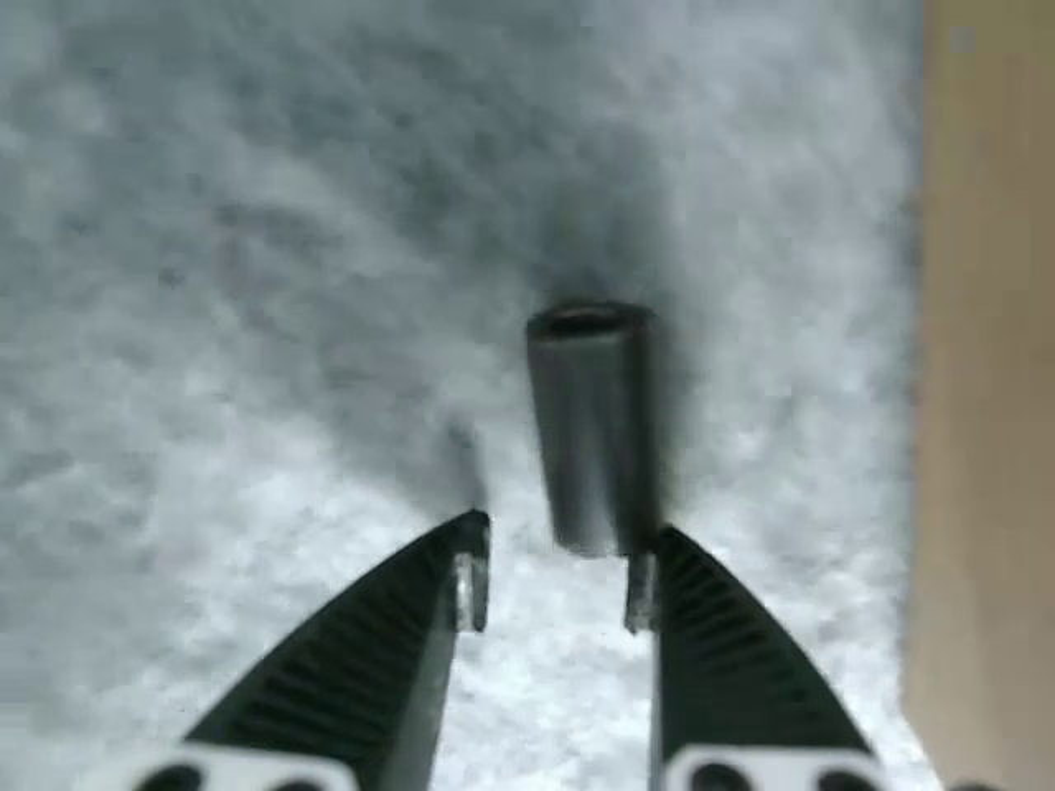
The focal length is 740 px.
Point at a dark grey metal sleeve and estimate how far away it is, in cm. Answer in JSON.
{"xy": [589, 421], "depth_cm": 10.1}
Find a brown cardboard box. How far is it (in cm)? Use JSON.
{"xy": [989, 414], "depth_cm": 9.3}
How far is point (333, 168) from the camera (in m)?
0.105
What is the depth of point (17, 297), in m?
0.111
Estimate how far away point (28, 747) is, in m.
0.144
